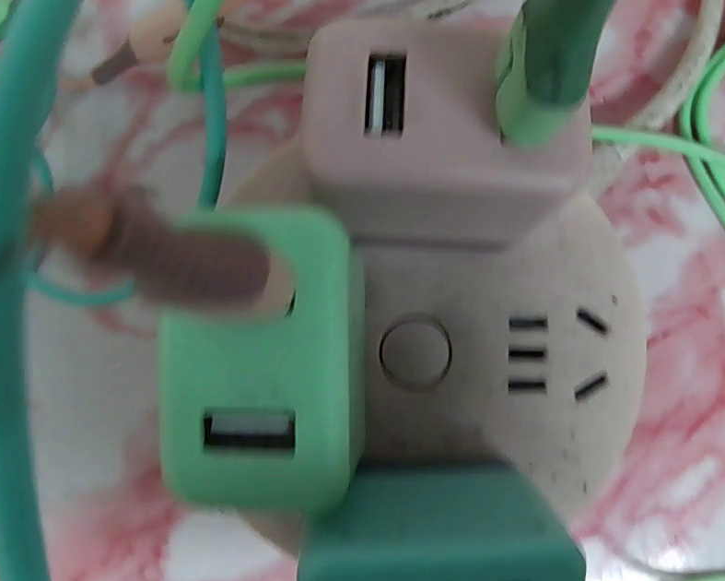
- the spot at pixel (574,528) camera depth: 148 mm
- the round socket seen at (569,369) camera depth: 123 mm
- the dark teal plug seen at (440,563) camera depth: 75 mm
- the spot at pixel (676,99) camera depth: 153 mm
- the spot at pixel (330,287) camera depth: 77 mm
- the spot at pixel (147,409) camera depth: 151 mm
